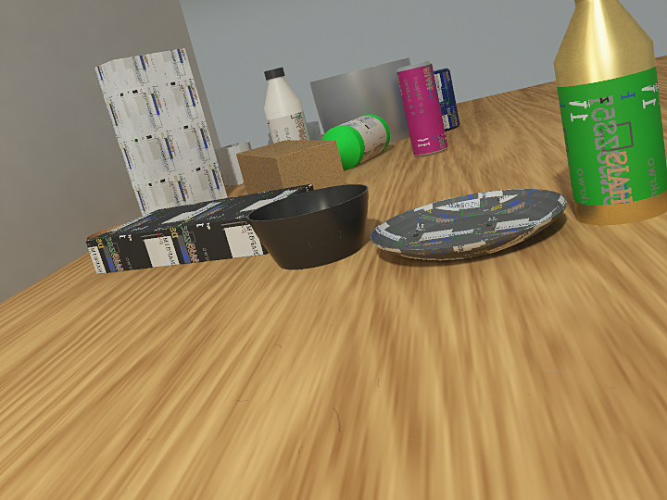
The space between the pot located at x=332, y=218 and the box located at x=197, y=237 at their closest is 17 mm.
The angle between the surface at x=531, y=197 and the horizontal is 41 deg.
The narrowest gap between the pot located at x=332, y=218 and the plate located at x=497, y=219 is 14 mm.
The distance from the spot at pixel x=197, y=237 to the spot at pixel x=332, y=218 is 186 mm.
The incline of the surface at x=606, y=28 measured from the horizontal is 60 deg.
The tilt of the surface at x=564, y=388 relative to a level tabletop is 0 deg.
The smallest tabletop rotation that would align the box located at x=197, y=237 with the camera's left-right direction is 24 deg.
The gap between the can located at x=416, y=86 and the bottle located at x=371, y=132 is 73 mm.
